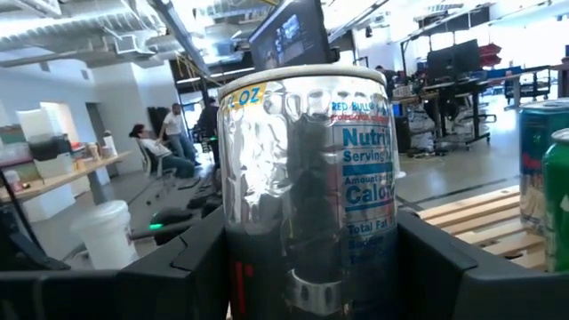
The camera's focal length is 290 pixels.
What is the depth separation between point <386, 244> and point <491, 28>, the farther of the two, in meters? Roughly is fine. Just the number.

4.3

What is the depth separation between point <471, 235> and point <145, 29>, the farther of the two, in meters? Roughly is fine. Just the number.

3.6

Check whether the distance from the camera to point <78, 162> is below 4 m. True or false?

true

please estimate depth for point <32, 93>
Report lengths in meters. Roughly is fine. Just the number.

4.3

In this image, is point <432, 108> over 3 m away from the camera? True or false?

true

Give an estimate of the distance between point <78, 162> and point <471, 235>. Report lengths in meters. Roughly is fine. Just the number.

2.8

